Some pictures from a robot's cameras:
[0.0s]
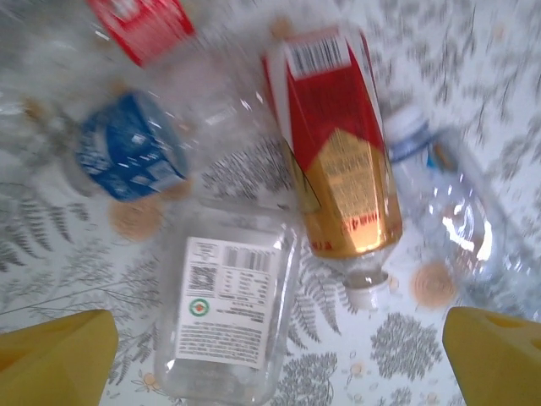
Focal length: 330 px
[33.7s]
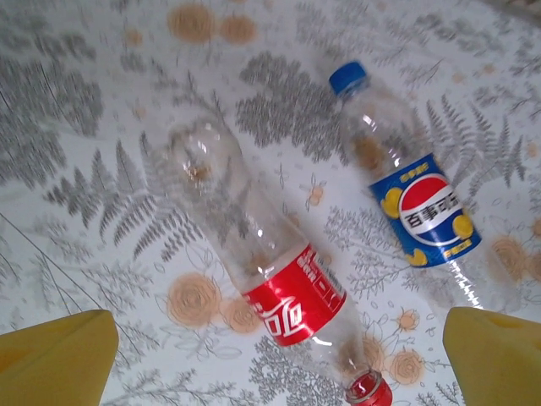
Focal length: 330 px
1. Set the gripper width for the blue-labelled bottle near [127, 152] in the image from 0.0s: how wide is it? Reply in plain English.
For the blue-labelled bottle near [127, 152] in the image from 0.0s, the width is 6.4 centimetres.
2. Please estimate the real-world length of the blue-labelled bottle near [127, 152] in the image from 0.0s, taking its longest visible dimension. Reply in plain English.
The real-world length of the blue-labelled bottle near [127, 152] in the image from 0.0s comes to approximately 18.3 centimetres.
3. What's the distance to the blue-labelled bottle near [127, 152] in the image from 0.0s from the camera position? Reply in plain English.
The blue-labelled bottle near [127, 152] in the image from 0.0s appears at a camera distance of 19.5 centimetres.
